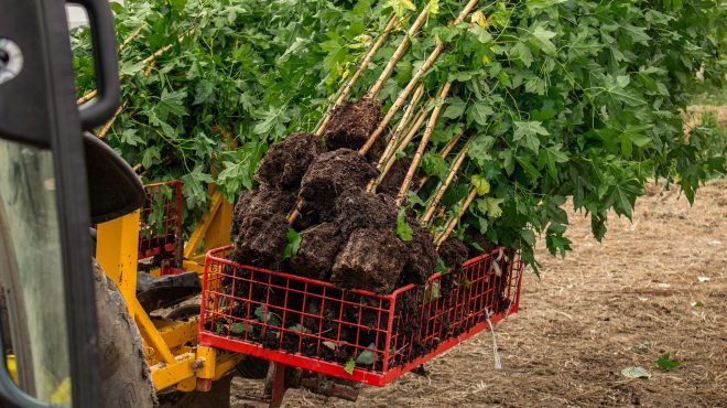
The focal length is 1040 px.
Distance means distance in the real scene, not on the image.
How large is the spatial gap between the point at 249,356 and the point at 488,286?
92cm

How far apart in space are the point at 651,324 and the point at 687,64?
7.22 ft

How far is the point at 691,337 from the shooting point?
6086 mm

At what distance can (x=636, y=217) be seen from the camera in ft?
29.1

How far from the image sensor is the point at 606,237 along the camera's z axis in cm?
828

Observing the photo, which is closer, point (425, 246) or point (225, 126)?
point (425, 246)

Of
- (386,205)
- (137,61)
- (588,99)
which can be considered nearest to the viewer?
(386,205)

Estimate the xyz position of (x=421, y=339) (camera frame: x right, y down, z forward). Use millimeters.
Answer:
(176, 411, 3152)

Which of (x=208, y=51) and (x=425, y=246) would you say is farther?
(x=208, y=51)

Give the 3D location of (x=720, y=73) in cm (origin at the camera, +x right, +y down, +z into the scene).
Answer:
(186, -68, 538)

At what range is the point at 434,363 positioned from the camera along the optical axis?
18.3 ft

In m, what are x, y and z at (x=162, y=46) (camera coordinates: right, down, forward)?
(-0.85, -0.66, 4.36)

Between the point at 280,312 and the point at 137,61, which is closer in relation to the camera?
the point at 280,312

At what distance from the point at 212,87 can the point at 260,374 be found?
3.89 feet

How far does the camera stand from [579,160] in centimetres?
368

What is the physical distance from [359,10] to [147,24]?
1086mm

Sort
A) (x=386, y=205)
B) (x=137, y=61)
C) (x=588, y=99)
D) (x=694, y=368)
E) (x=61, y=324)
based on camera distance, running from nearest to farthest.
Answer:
(x=61, y=324) < (x=386, y=205) < (x=588, y=99) < (x=137, y=61) < (x=694, y=368)

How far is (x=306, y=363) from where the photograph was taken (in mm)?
3051

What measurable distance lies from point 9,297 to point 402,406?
3.69m

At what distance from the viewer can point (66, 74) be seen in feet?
3.79

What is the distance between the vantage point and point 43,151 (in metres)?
1.27

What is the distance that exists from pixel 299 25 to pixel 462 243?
139cm

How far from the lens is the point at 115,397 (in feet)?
6.35
